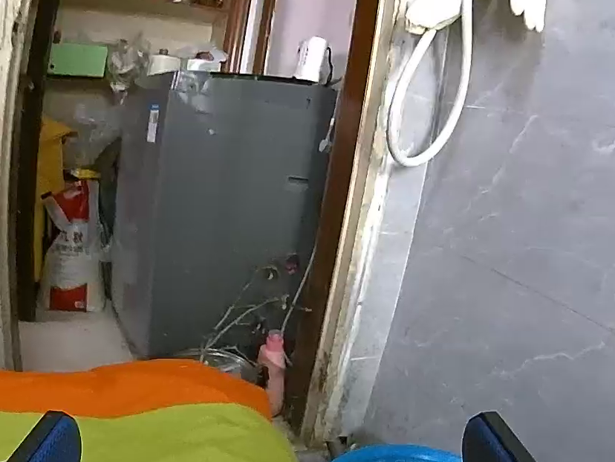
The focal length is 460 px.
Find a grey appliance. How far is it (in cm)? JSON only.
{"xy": [220, 184], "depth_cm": 114.7}
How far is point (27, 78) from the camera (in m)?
1.192
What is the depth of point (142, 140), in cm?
119.2
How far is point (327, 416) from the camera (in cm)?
106.8
